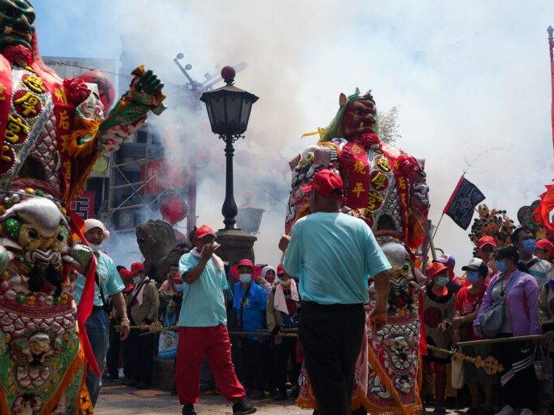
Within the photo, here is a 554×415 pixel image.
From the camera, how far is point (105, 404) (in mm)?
8803

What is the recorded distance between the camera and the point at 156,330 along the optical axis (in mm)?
10854

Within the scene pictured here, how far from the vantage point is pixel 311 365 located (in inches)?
173

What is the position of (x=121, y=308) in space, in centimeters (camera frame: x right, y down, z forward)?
(-129, 84, 643)

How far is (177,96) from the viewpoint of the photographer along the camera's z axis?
35009mm

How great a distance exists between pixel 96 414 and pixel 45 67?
445cm

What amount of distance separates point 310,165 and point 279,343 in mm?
4375

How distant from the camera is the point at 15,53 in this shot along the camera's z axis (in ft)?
13.8

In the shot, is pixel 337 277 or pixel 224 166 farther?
pixel 224 166

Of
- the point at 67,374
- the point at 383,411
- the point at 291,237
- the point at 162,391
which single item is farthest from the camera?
the point at 162,391

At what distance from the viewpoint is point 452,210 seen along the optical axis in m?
14.3

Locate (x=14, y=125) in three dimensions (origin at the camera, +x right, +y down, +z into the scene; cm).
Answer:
(-136, -42, 392)

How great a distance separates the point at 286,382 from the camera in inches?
391

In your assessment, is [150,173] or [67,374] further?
[150,173]

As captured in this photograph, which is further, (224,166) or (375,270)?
(224,166)

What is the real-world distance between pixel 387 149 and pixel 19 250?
3.43 metres

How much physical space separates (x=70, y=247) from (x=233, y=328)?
6.50 meters

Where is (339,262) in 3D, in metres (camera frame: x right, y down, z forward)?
(0.35, 0.31, 4.47)

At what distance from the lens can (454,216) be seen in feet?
46.8

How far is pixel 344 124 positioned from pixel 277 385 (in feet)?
14.2

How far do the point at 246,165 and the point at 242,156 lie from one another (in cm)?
62

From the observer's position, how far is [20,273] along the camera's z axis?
3.76 meters

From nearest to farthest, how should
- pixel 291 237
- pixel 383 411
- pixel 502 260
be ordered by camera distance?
pixel 291 237, pixel 383 411, pixel 502 260
